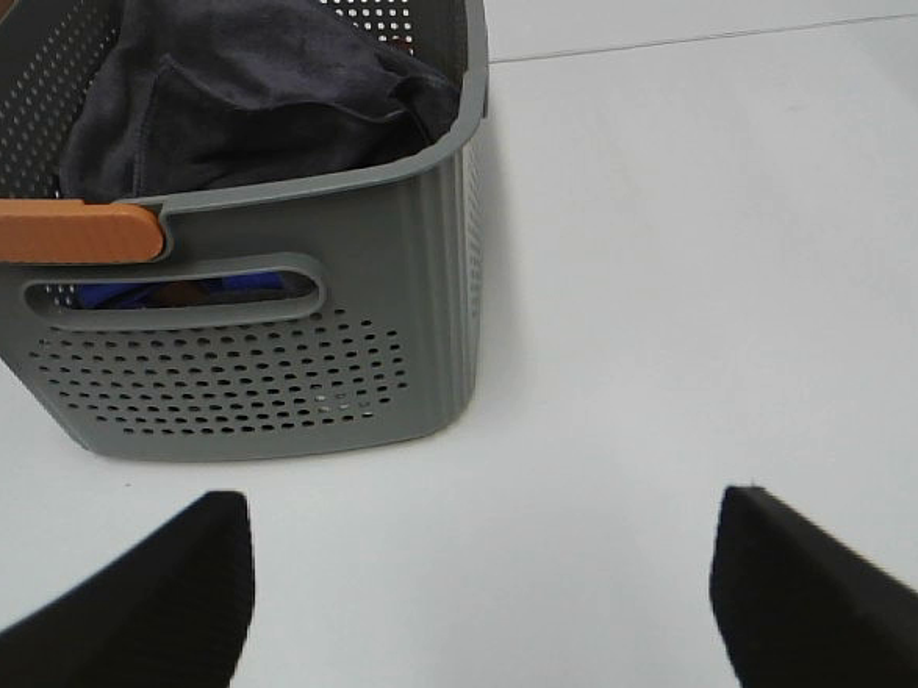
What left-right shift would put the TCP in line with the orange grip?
Left: 144 mm
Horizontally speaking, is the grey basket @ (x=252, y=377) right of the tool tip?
No
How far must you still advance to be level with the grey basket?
233 mm
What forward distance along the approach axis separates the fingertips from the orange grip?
175 mm
